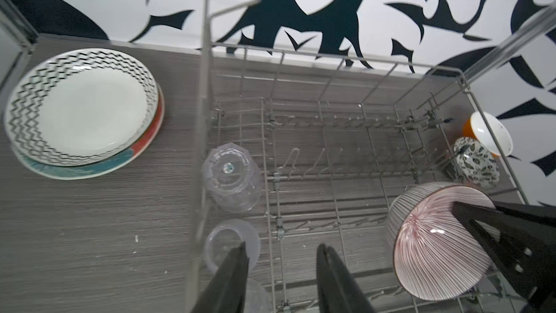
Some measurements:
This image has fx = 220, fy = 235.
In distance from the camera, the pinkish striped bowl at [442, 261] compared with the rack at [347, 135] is closer.
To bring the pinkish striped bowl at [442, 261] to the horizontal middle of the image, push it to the left.
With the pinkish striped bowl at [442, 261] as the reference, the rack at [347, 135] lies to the left in the picture.
